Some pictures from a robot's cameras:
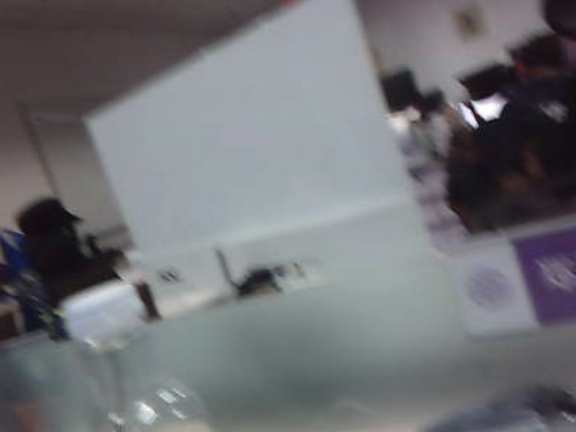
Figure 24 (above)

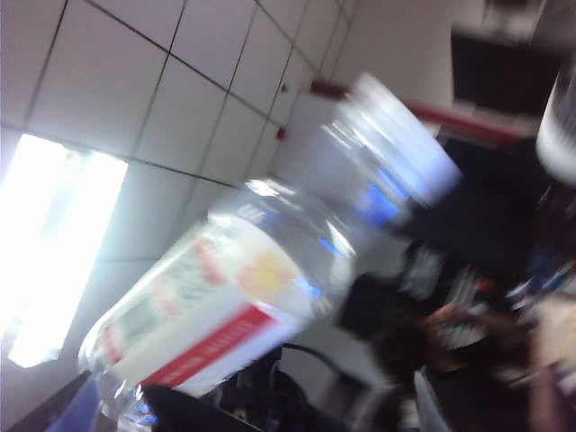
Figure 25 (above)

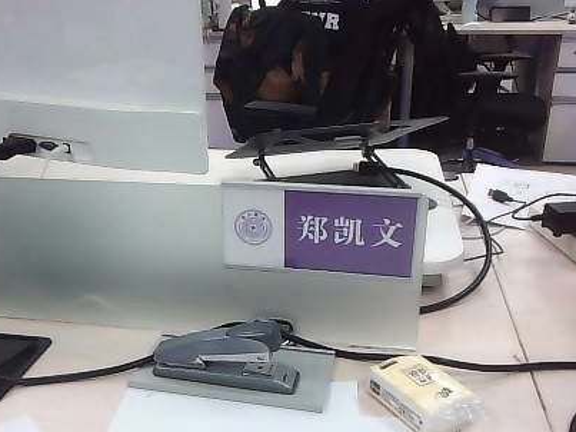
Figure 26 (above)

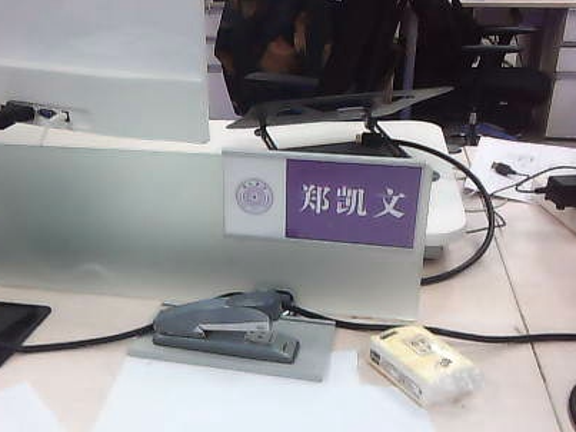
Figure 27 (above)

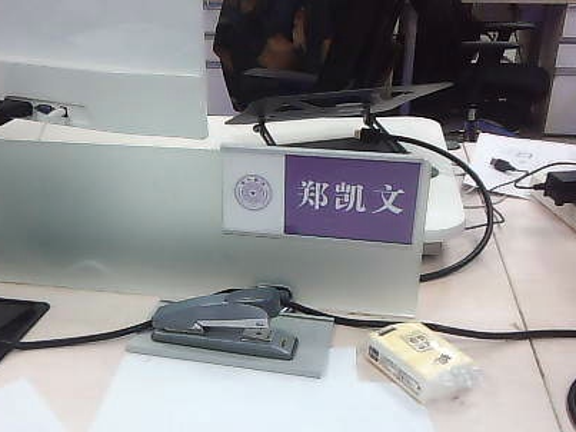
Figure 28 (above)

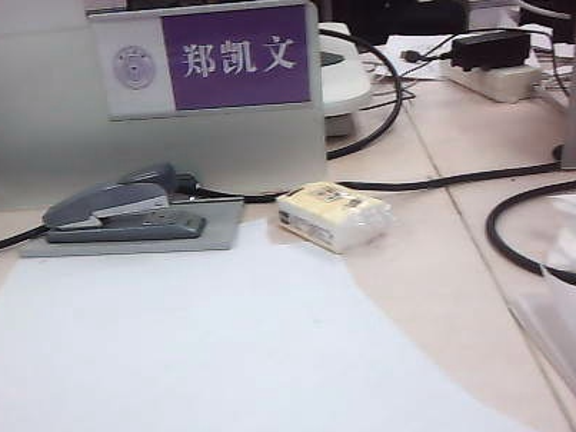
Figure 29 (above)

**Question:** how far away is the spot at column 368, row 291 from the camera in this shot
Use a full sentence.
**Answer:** The distance between the lens and the spot at column 368, row 291 is 0.444 metres.

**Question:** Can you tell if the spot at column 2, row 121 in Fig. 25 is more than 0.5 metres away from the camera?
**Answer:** Yes.

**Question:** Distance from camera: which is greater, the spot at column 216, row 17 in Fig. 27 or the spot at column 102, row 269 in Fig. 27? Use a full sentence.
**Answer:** Of the spot at column 216, row 17 in Fig. 27 and the spot at column 102, row 269 in Fig. 27, the one farther from the camera is the spot at column 216, row 17 in Fig. 27.

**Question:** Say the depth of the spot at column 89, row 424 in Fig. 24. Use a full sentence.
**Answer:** The camera is separated from the spot at column 89, row 424 in Fig. 24 by 0.874 metres.

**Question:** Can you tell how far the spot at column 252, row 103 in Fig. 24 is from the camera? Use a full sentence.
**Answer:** The camera sees the spot at column 252, row 103 in Fig. 24 at a depth of 0.834 metres.

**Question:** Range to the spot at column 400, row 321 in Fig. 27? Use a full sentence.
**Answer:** The distance between the camera and the spot at column 400, row 321 in Fig. 27 comes out to 0.648 metres.

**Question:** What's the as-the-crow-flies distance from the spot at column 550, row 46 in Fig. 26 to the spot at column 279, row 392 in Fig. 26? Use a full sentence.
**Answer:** The 3D distance between the spot at column 550, row 46 in Fig. 26 and the spot at column 279, row 392 in Fig. 26 comes to 3.581 metres.

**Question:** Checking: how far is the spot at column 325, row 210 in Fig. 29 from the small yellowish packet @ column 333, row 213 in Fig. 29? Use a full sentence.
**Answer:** Between the spot at column 325, row 210 in Fig. 29 and the small yellowish packet @ column 333, row 213 in Fig. 29, the distance is 0.009 metres.

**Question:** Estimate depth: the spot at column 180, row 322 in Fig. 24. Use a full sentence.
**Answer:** Relative to the camera, the spot at column 180, row 322 in Fig. 24 sits at a depth of 0.760 metres.

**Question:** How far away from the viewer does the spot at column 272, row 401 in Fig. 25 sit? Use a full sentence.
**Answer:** The distance between the lens and the spot at column 272, row 401 in Fig. 25 is 0.262 metres.

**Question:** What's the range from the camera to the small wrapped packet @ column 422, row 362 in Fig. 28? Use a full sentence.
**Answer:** The distance between the camera and the small wrapped packet @ column 422, row 362 in Fig. 28 comes out to 0.533 metres.

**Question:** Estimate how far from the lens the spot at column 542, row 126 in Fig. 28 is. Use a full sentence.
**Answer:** The spot at column 542, row 126 in Fig. 28 has a depth from the camera of 3.715 metres.

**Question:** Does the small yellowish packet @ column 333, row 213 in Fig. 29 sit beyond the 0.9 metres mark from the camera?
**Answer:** No.

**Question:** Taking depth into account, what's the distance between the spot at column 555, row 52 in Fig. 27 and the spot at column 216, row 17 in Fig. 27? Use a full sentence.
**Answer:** The spot at column 555, row 52 in Fig. 27 and the spot at column 216, row 17 in Fig. 27 are 1.840 metres apart.

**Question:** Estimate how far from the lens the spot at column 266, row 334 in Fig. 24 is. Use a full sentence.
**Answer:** Seen from the camera, the spot at column 266, row 334 in Fig. 24 lies at a depth of 0.717 metres.

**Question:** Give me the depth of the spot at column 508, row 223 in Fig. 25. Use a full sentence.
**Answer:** In camera coordinates, the spot at column 508, row 223 in Fig. 25 has a depth of 0.979 metres.

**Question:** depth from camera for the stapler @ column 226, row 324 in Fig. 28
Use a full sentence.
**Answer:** The stapler @ column 226, row 324 in Fig. 28 has a depth from the camera of 0.577 metres.

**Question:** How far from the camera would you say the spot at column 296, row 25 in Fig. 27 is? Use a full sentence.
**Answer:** From the lens, the spot at column 296, row 25 in Fig. 27 is about 2.898 metres away.

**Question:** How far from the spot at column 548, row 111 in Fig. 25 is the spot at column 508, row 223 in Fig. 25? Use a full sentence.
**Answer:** Going straight from the spot at column 508, row 223 in Fig. 25 to the spot at column 548, row 111 in Fig. 25 covers 0.282 metres.

